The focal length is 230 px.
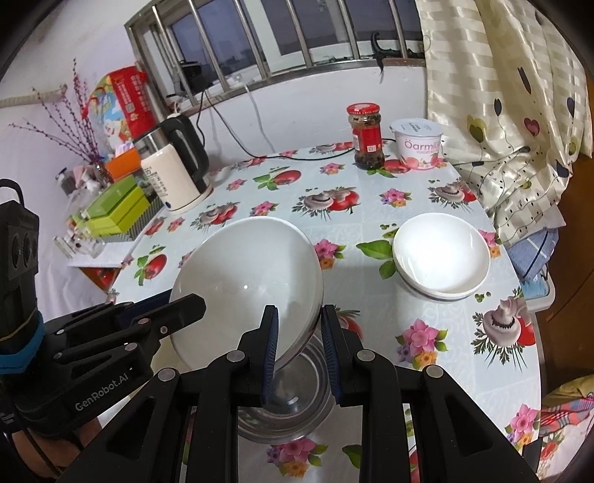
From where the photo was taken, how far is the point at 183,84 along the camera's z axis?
0.57 meters

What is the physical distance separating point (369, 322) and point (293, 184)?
0.34 metres

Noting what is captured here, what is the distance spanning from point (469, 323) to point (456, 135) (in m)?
0.51

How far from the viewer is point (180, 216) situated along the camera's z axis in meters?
0.53

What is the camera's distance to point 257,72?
55.5 centimetres

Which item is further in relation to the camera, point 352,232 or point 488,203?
point 488,203

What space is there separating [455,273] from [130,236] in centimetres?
73.9

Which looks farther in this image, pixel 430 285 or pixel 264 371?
pixel 430 285

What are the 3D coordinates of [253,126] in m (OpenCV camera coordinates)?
(-0.142, -0.420, 0.667)

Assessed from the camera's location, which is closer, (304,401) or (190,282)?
(190,282)

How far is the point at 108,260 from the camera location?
0.53 metres

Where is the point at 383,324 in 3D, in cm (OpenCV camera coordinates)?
(9.5, 7.8, 22.8)

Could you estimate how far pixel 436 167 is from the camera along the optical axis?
0.40m

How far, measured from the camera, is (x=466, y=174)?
1.448ft

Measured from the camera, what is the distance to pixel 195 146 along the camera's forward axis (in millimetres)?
438

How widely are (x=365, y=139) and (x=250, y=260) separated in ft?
1.16

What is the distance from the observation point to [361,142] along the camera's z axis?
0.40m

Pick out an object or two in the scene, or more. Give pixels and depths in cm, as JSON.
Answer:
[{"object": "big white bowl", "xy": [249, 275], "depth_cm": 17.9}, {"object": "steel bowl", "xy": [293, 405], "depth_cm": 19.4}]
